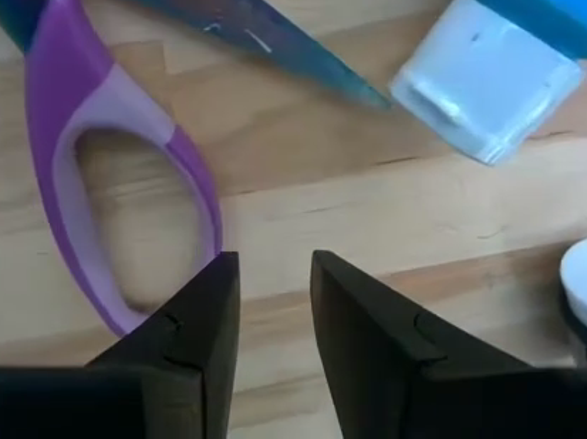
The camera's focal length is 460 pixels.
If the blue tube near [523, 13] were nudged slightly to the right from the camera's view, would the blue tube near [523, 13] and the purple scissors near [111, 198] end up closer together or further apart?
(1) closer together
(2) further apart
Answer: 2
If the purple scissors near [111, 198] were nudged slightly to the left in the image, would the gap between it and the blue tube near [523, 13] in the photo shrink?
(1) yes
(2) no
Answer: 2
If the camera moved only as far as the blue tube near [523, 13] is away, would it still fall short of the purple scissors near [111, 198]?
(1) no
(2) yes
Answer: 2
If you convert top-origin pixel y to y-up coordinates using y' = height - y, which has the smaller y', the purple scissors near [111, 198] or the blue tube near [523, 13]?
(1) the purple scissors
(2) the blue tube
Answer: 1
